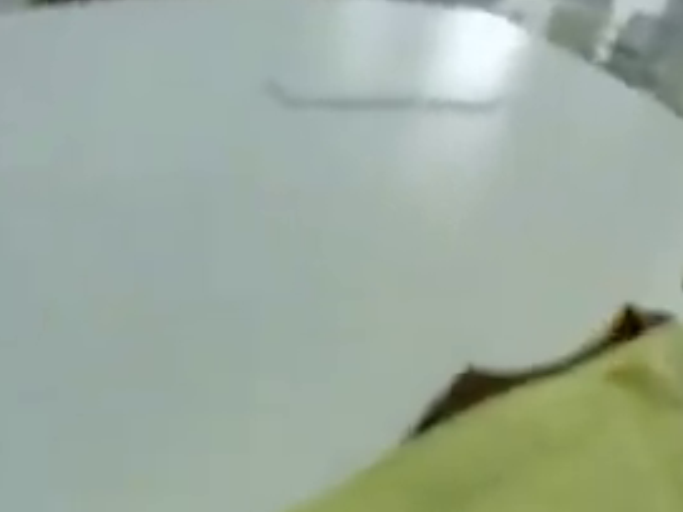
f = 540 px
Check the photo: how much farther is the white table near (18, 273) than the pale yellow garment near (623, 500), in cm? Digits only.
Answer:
6
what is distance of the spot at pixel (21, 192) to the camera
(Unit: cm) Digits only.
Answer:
28
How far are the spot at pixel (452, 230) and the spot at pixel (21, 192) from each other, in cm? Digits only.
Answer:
26
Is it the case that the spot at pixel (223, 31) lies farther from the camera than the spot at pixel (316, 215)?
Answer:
Yes.
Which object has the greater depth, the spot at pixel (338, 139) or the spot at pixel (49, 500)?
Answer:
spot at pixel (338, 139)
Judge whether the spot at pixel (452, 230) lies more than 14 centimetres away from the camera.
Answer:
Yes.
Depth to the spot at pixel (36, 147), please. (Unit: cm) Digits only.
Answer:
33
